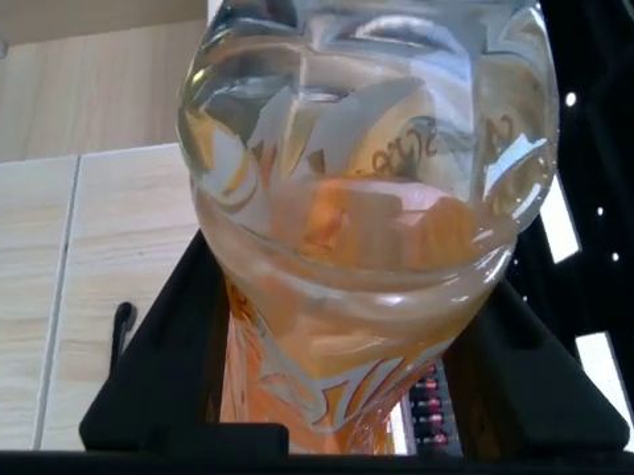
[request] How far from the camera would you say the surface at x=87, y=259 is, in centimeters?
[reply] 36.2
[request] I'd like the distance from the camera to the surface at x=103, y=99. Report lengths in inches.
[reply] 41.8
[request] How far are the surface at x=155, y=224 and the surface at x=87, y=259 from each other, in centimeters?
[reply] 6.4
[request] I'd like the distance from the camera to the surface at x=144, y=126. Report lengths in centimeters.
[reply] 102.5
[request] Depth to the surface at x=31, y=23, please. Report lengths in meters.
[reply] 1.098
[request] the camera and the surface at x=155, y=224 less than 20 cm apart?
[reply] No.
